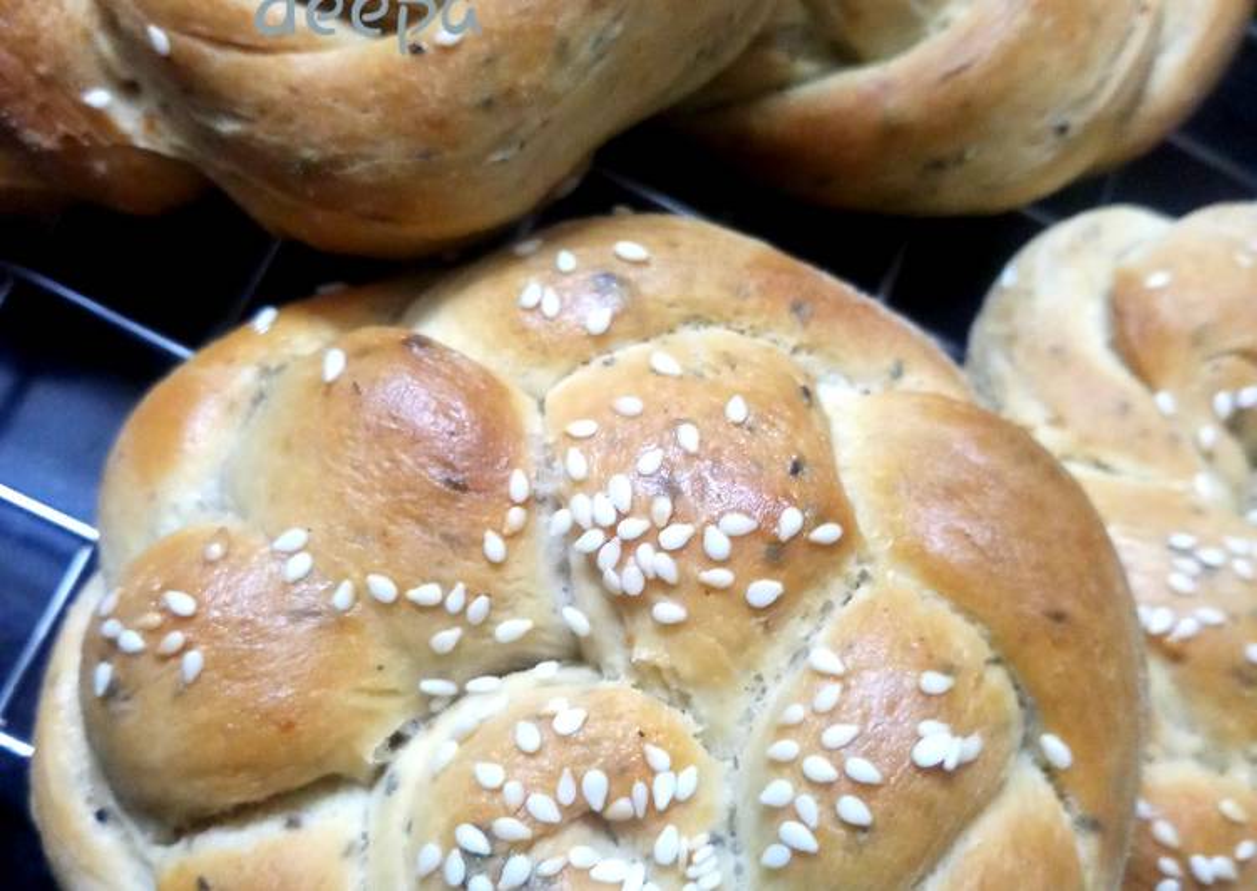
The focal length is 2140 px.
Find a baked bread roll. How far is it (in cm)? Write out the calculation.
Position in the image: (586, 602)
Endpoints: (84, 602), (1130, 602)
Apparent span = 1130 - 84 = 1046 px
Real span ~ 9.1 cm
Distance from the camera = focal length * real span / apparent span = 2140 * 9.1 / 1046 = 18.6 cm
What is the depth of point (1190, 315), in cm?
22.5
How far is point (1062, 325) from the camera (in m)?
0.228
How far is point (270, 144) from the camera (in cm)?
18.9
